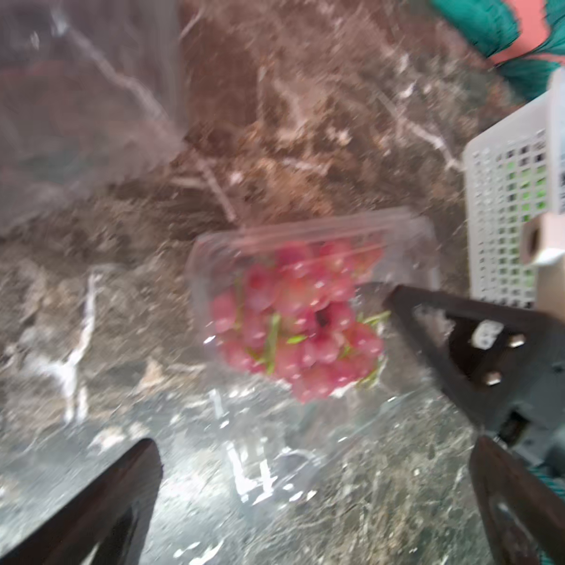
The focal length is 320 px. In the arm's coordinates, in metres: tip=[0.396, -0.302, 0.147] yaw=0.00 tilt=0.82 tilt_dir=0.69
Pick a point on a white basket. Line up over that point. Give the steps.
White basket: at (541, 163)
Spot straight below the gripper: (180, 366)
Offset right in the image ≈ 0.298 m
Offset up in the image ≈ 0.149 m
Image right, in the arm's axes = (cos(yaw), sin(yaw)) = (cos(0.00), sin(0.00)) = (1.000, 0.000)
Image up, in the arm's axes = (-sin(yaw), cos(yaw)) = (0.000, 1.000)
Move = offset right * image right + offset up * image up = 0.298 * (1.000, 0.000) + 0.149 * (0.000, 1.000) = (0.298, 0.149) m
Target = tip + move = (0.396, -0.302) + (0.298, 0.149) = (0.694, -0.153) m
Length of the move = sqrt(0.298^2 + 0.149^2) = 0.333 m
Lined up to begin with (within 0.02 m)? 0.333 >= 0.02, so no
